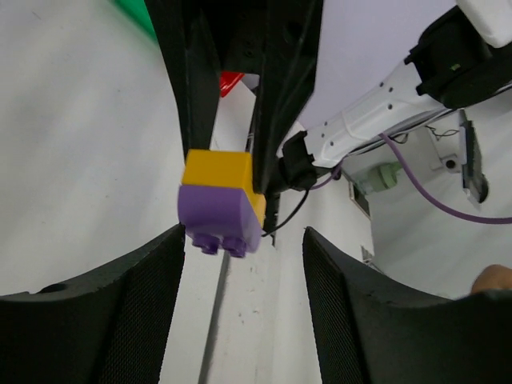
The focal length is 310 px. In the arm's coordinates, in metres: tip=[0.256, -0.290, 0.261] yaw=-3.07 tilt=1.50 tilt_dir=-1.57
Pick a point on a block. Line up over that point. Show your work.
Block: at (220, 204)
Spot straight below the gripper: (239, 232)
Gap right in the image ≈ -0.017 m
Gap up in the image ≈ 0.007 m
Image right, in the arm's axes = (cos(yaw), sin(yaw)) = (cos(-3.07), sin(-3.07)) = (-0.997, -0.072)
Image up, in the arm's axes = (-sin(yaw), cos(yaw)) = (0.072, -0.997)
Move = gap right × image right + gap up × image up = -0.017 × (-0.997, -0.072) + 0.007 × (0.072, -0.997) = (0.017, -0.006) m
Goal = tip + move = (0.256, -0.290) + (0.017, -0.006) = (0.273, -0.296) m
Distance to move = √(0.017² + (-0.006)²) = 0.018 m
Lined up already (within 0.02 m)? 0.018 < 0.02, so yes
